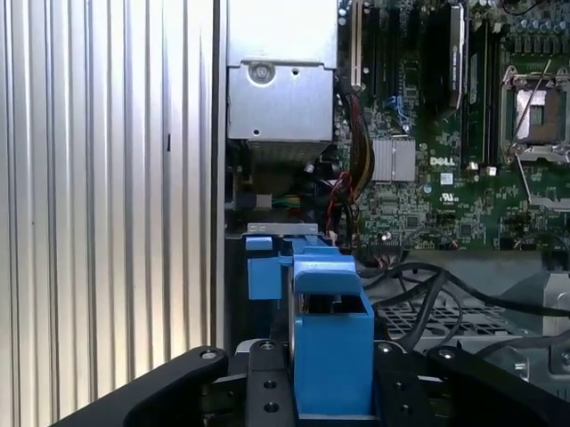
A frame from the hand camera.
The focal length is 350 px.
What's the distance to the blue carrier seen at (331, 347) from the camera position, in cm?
9.5 centimeters
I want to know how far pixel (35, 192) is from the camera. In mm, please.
363 millimeters
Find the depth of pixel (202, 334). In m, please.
0.374 meters
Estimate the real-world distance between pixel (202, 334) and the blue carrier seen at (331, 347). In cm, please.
30.9 centimeters
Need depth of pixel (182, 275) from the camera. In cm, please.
37.3 centimeters
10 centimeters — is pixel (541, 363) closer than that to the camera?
no
